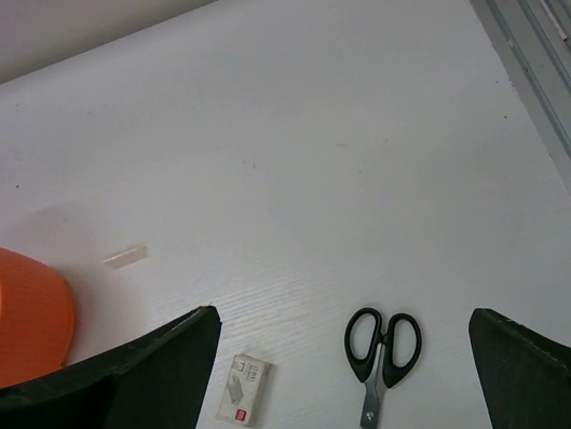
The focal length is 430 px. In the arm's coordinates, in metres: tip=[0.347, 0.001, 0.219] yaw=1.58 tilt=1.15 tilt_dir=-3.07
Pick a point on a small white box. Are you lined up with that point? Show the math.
Small white box: at (243, 389)
Spot straight below the gripper: (384, 356)
Offset right in the image ≈ -0.118 m
Offset up in the image ≈ -0.027 m
Image right, in the arm's axes = (cos(yaw), sin(yaw)) = (cos(1.58), sin(1.58)) = (-0.009, 1.000)
Image up, in the arm's axes = (-sin(yaw), cos(yaw)) = (-1.000, -0.009)
Move = offset right × image right + offset up × image up = -0.118 × (-0.009, 1.000) + (-0.027) × (-1.000, -0.009) = (0.028, -0.118) m
New position = tip + move = (0.347, 0.001) + (0.028, -0.118) = (0.375, -0.117) m
Length of the move = √(0.028² + (-0.118)²) = 0.121 m
Lined up (within 0.02 m)? 0.121 ≥ 0.02, so no
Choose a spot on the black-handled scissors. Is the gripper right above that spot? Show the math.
Black-handled scissors: at (375, 370)
Spot straight below the gripper: (384, 356)
Offset right in the image ≈ -0.008 m
Offset up in the image ≈ -0.011 m
Image right, in the arm's axes = (cos(yaw), sin(yaw)) = (cos(1.58), sin(1.58)) = (-0.009, 1.000)
Image up, in the arm's axes = (-sin(yaw), cos(yaw)) = (-1.000, -0.009)
Move = offset right × image right + offset up × image up = -0.008 × (-0.009, 1.000) + (-0.011) × (-1.000, -0.009) = (0.011, -0.008) m
New position = tip + move = (0.347, 0.001) + (0.011, -0.008) = (0.358, -0.007) m
Length of the move = √(0.011² + (-0.008)²) = 0.014 m
Lined up (within 0.02 m)? 0.014 < 0.02, so yes
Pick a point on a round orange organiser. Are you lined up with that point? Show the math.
Round orange organiser: at (37, 308)
Spot straight below the gripper: (384, 356)
Offset right in the image ≈ -0.288 m
Offset up in the image ≈ 0.039 m
Image right, in the arm's axes = (cos(yaw), sin(yaw)) = (cos(1.58), sin(1.58)) = (-0.009, 1.000)
Image up, in the arm's axes = (-sin(yaw), cos(yaw)) = (-1.000, -0.009)
Move = offset right × image right + offset up × image up = -0.288 × (-0.009, 1.000) + 0.039 × (-1.000, -0.009) = (-0.036, -0.288) m
New position = tip + move = (0.347, 0.001) + (-0.036, -0.288) = (0.311, -0.287) m
Length of the move = √((-0.036)² + (-0.288)²) = 0.290 m
Lined up (within 0.02 m)? 0.290 ≥ 0.02, so no
